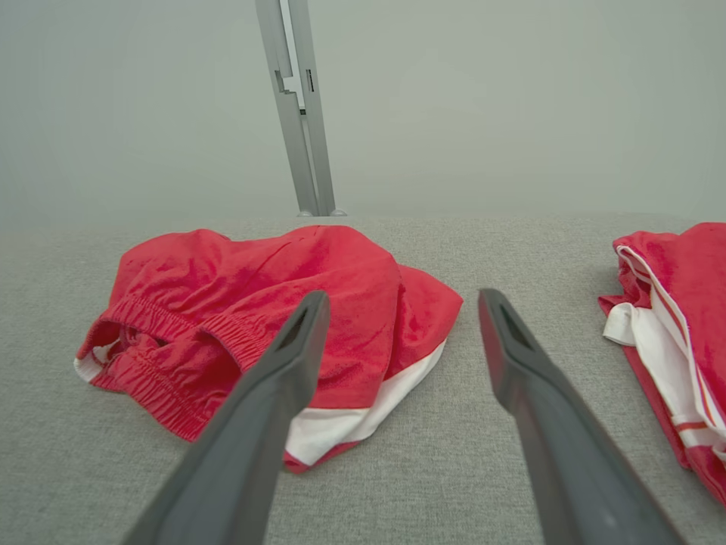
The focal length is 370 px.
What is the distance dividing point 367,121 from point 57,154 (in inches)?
25.85

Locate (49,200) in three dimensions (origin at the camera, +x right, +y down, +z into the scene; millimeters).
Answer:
(-708, -162, 867)

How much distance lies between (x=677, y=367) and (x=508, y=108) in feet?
1.828

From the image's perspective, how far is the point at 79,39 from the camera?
666 mm

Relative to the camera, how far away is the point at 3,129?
78.3 cm

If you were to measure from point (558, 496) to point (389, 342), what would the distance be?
163 millimetres

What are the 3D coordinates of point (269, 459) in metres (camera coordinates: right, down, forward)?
(-0.017, 0.035, 0.071)

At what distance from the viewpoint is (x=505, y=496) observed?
0.180 metres

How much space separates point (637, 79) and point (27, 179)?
123.0 centimetres

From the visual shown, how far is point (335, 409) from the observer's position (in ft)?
0.655

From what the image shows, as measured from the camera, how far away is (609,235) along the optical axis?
1.254 ft

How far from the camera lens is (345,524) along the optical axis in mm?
179

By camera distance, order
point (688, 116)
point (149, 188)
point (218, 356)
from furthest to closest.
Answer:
point (149, 188) > point (688, 116) > point (218, 356)

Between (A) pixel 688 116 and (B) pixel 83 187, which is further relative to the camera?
(B) pixel 83 187

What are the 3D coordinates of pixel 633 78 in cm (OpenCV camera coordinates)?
(45.1, -32.5, 58.2)

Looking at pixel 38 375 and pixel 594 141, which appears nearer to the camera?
pixel 38 375

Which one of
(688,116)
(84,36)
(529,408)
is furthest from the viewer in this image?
(84,36)

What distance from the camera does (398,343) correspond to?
22.8 cm

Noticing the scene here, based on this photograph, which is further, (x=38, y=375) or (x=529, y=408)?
(x=38, y=375)

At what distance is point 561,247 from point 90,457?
40.2 cm

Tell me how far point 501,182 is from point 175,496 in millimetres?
749

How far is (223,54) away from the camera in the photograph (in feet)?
2.135

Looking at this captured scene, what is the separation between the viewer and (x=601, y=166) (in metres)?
0.669
